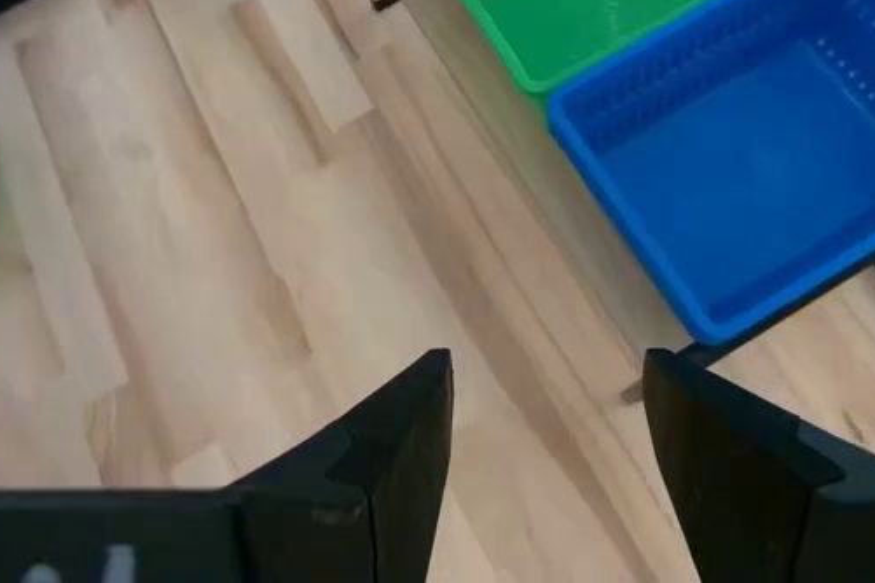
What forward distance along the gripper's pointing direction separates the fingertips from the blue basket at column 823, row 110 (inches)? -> 7.1 inches.
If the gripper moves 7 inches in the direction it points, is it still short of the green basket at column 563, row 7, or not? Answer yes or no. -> Yes.
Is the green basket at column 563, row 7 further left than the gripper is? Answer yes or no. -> No.
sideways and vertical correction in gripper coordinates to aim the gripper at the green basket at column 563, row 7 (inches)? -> 0.9 inches to the right, 3.3 inches up.
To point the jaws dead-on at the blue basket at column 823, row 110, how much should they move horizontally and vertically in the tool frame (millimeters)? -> 141 millimeters to the right, 34 millimeters up.
